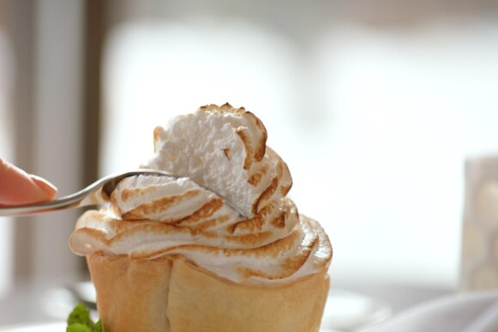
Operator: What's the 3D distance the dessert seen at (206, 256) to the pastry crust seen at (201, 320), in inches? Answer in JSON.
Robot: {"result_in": 0.9}
